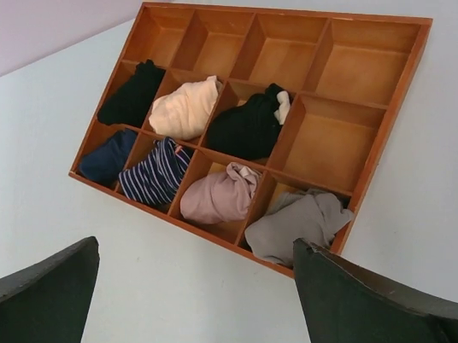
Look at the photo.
Is the separation between the wooden tray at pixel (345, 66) and the tool tip below 30 inches?
Yep.
Is the separation between the pink cloth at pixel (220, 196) and the tool tip below 20 inches?
Yep.
